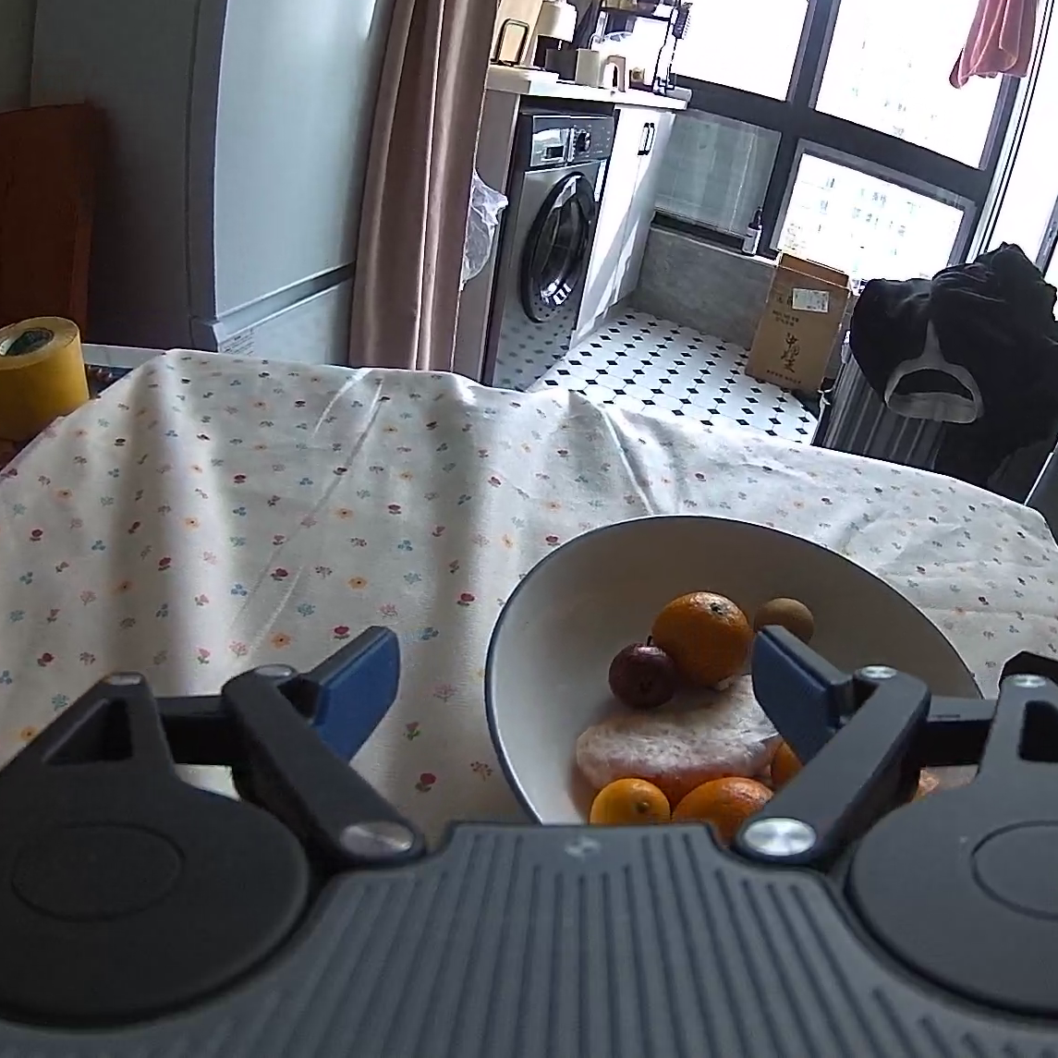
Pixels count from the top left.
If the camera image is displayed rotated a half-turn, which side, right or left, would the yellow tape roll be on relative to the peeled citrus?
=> right
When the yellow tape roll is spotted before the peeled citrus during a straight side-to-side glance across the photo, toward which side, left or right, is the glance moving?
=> right
